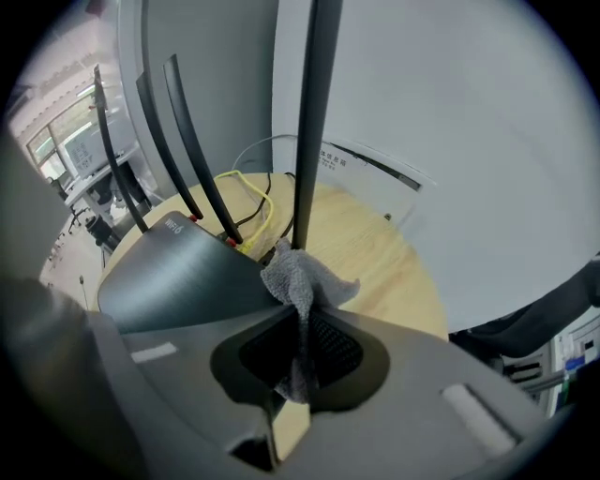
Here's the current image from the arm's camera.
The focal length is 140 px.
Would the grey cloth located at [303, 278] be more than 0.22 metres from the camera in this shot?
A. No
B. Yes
A.
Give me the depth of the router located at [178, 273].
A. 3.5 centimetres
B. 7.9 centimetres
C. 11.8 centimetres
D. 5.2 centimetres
C.
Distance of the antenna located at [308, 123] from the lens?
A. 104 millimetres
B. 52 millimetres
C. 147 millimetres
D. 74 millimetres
B.
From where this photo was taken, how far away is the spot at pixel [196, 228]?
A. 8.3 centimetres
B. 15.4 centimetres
B.
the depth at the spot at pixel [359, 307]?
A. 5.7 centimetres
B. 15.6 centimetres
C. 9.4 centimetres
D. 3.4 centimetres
B.
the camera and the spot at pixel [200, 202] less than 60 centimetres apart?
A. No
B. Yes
B.
